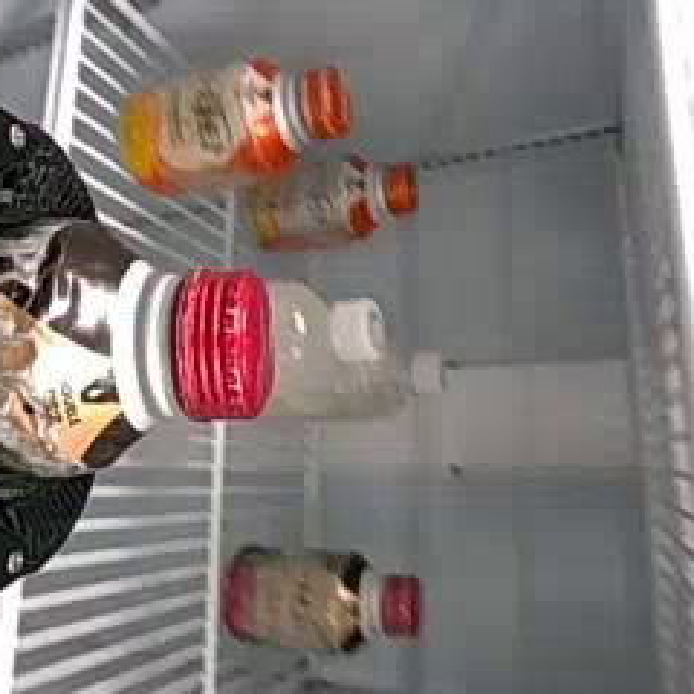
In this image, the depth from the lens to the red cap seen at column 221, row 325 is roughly 15.4 centimeters.
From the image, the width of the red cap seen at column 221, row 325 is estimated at 2.4 centimeters.
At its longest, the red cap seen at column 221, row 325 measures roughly 3.8 centimeters.
